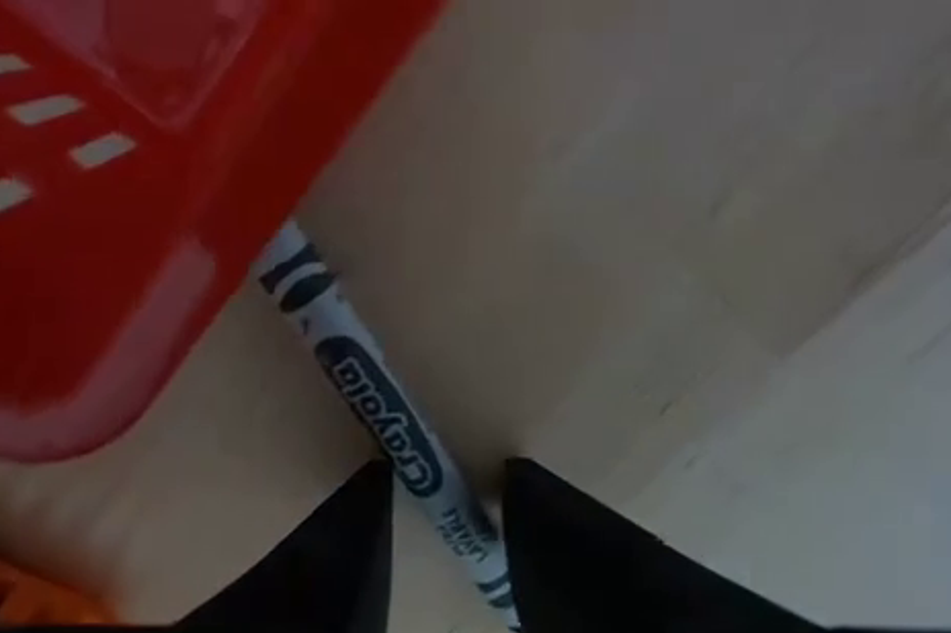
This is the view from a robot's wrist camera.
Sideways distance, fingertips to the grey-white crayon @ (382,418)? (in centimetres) left 1.0
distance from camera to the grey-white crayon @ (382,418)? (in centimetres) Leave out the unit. 10.1
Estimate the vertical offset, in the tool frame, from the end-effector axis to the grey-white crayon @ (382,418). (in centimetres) up 1.3
